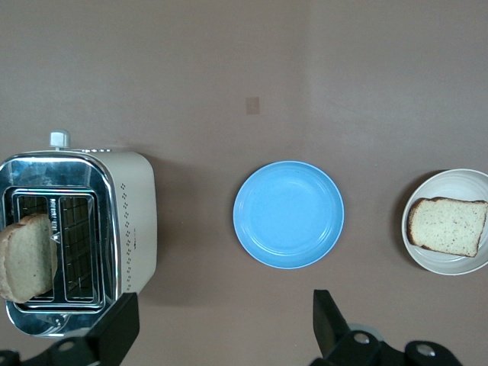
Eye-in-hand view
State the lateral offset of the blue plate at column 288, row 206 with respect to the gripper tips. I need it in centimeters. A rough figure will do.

9 cm right

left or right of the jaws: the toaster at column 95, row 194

left

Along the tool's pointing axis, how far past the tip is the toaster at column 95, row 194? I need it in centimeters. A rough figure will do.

20 cm

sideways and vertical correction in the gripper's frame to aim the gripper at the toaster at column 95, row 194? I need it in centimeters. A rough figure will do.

18 cm left and 4 cm up

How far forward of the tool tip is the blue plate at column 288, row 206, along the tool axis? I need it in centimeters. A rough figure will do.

38 cm

